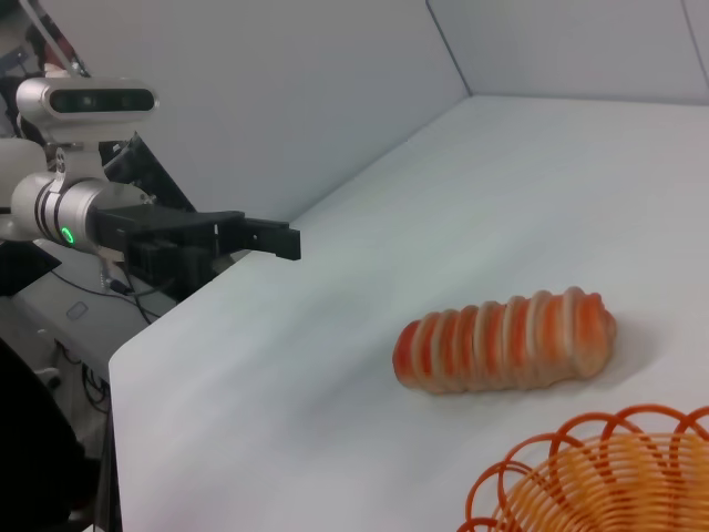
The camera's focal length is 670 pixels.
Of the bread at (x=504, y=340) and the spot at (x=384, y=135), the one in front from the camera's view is the bread at (x=504, y=340).
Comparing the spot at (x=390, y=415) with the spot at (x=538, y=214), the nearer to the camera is the spot at (x=390, y=415).
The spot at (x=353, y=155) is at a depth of eighty-nine centimetres.
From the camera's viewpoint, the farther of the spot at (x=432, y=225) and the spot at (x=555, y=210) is the spot at (x=432, y=225).
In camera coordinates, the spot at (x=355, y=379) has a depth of fifty-two centimetres.
